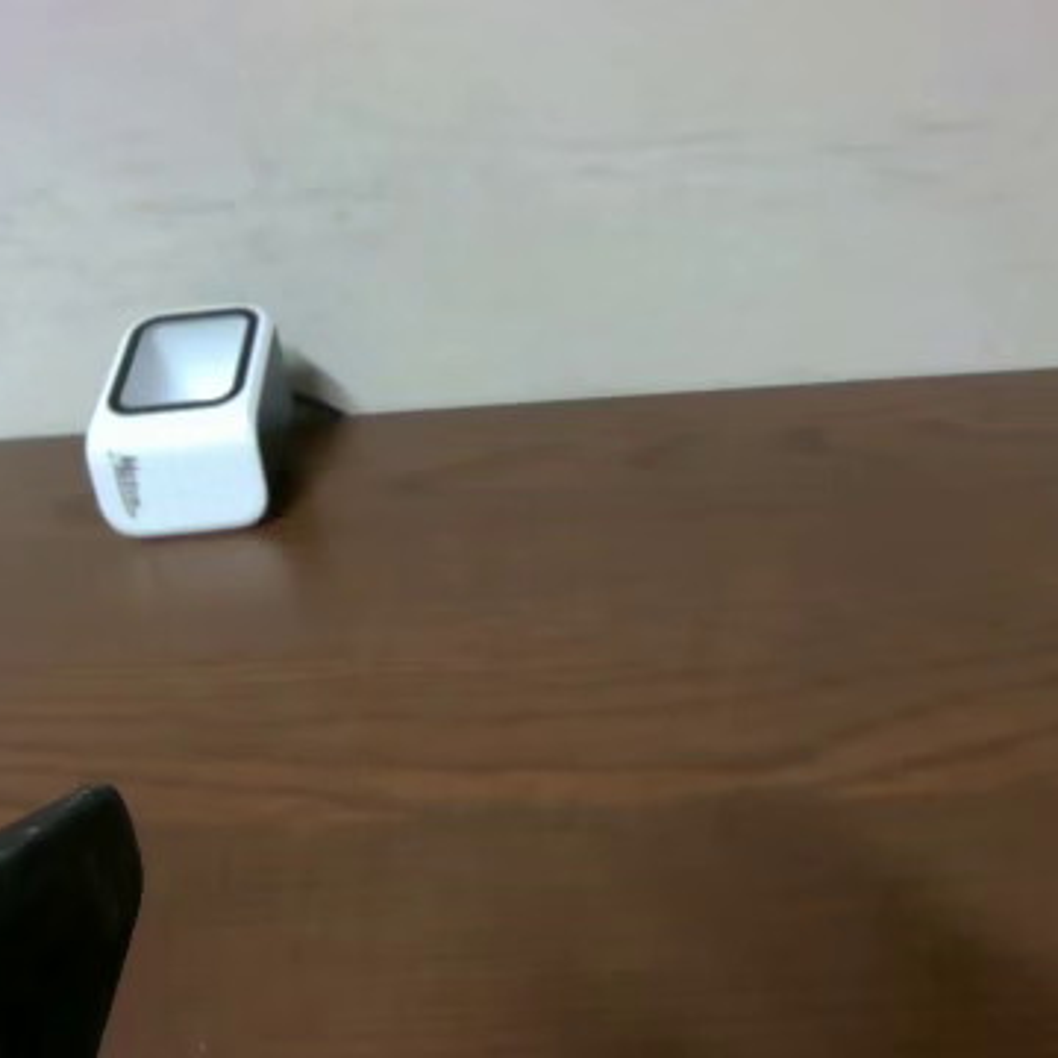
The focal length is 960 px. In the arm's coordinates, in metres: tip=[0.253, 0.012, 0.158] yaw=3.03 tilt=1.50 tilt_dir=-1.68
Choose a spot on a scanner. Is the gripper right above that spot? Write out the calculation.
Scanner: pixel (189, 421)
Going straight down, the gripper lands: below the image
Offset right in the image: about -0.222 m
Offset up in the image: about 0.381 m
Image right, in the arm's axes = (cos(yaw), sin(yaw)) = (cos(3.03), sin(3.03)) = (-0.994, 0.111)
Image up, in the arm's axes = (-sin(yaw), cos(yaw)) = (-0.111, -0.994)
Move = offset right * image right + offset up * image up = -0.222 * (-0.994, 0.111) + 0.381 * (-0.111, -0.994) = (0.178, -0.403) m
Target = tip + move = (0.253, 0.012) + (0.178, -0.403) = (0.431, -0.391) m
Length of the move = sqrt(0.178^2 + (-0.403)^2) = 0.441 m
Lined up (within 0.02 m)? 0.441 >= 0.02, so no
